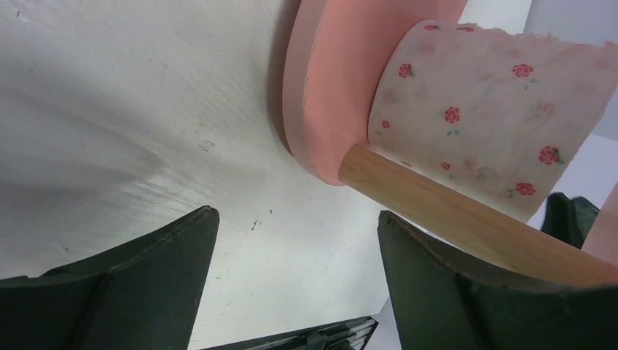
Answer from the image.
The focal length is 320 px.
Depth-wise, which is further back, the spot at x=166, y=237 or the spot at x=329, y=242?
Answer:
The spot at x=329, y=242
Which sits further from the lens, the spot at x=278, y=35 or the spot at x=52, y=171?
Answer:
The spot at x=278, y=35
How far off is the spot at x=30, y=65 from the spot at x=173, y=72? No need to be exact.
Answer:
~47 millimeters
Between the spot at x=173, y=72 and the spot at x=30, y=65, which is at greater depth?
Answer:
The spot at x=173, y=72
